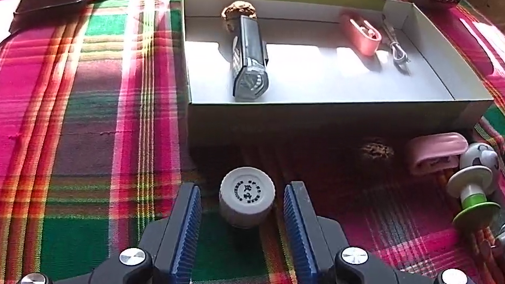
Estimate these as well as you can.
To end up at the brown walnut at (x=239, y=10), should the shallow white cardboard box at (x=327, y=112) be nudged left or right? -> left
Measured against the pink case at (x=435, y=151), does the dark cylindrical torch at (x=250, y=58) sit left or right in the frame? -> left
where is the dark cylindrical torch at (x=250, y=58) relative to the round white-capped jar at (x=246, y=195) in camera left/right, up/down, forward/back terms? Give it in centimetres. Use signs: + is right and down and forward. -> +0.4, -7.4, +5.9
Is the round white-capped jar at (x=246, y=195) thinner than 1 cm across? -> no
Looking at the picture, is the shallow white cardboard box at (x=327, y=112) down or up from the round white-capped jar at (x=246, y=195)? Just say which. -> up
With the pink clip at (x=360, y=33) as the fixed target, is the pink case at (x=435, y=151) moved down or up in the image? -> up
If the robot picked up the pink clip at (x=360, y=33) and carried it to the round white-capped jar at (x=246, y=195), would that object end up farther from the camera or closer to it than where it started? -> closer
Destination is the pink case at (x=435, y=151). Moving the pink clip at (x=360, y=33) there: closer to the camera or farther from the camera? -> closer
